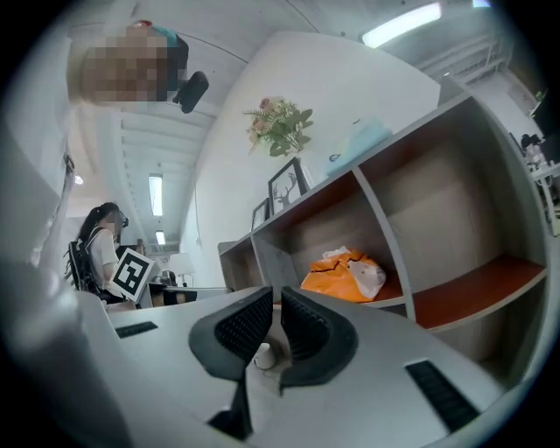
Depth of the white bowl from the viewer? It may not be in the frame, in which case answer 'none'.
none
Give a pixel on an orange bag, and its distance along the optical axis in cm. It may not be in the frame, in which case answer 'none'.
column 344, row 270, 21.7 cm
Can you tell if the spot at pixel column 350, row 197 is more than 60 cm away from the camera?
no
